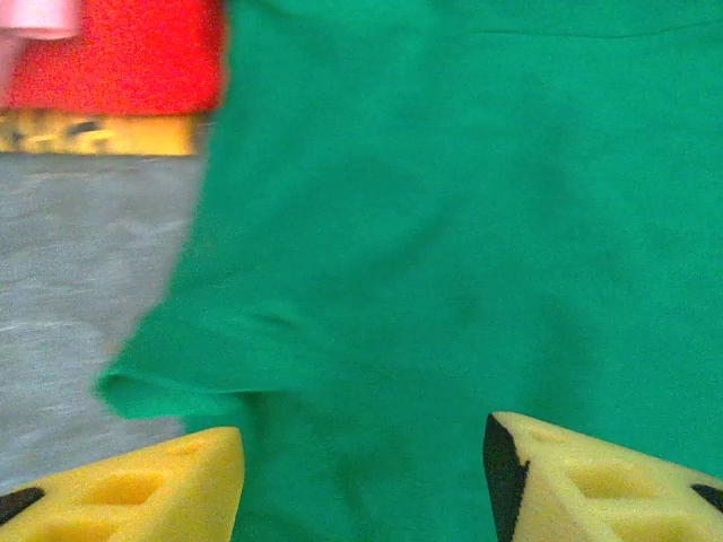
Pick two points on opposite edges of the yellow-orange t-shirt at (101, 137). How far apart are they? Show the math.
Real size ≈ 1.4 cm
Edges: (101, 155), (102, 115)
Size in the image = √((102 - 101)² + (155 - 115)²) = 40 px
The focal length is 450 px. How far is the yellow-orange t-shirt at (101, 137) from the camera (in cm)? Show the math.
Distance from the camera = focal length × real size / size in the image = 450 × 1.4 / 40 = 15.8 cm
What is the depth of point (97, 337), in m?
0.164
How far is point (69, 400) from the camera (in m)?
0.164
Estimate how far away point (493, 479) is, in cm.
8.8
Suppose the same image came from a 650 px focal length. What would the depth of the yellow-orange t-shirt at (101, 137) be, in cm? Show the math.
Distance from the camera = focal length × real size / size in the image = 650 × 1.4 / 40 = 22.7 cm
